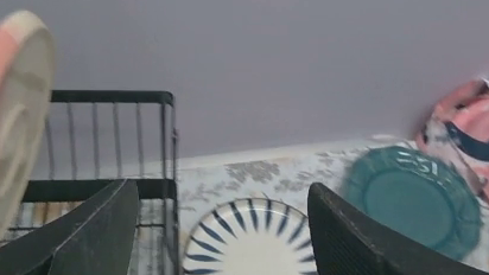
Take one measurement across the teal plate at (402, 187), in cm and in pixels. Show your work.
Actual size ~ 19.6 cm
Edge pixels: (353, 163), (480, 227)
Apparent size = sqrt((480 - 353)**2 + (227 - 163)**2) = 142 px
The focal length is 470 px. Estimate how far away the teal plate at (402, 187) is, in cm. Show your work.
Distance = focal length * actual size / apparent size = 470 * 19.6 / 142 = 64.9 cm
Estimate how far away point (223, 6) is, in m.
0.538
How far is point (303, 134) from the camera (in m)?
0.752
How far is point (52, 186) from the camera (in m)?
0.610
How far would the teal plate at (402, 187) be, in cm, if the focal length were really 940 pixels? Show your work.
Distance = focal length * actual size / apparent size = 940 * 19.6 / 142 = 129.7 cm
